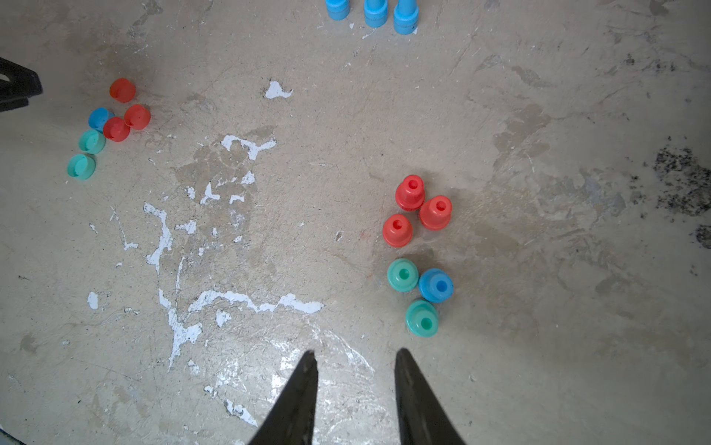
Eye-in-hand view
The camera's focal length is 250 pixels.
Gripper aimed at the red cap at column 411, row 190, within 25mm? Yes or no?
no
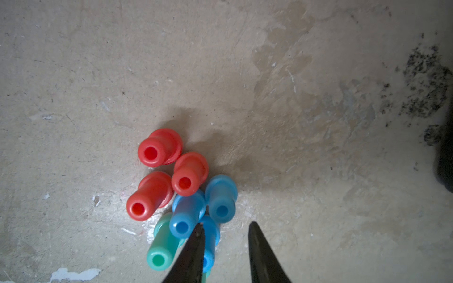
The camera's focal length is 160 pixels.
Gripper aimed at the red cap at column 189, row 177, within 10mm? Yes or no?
no
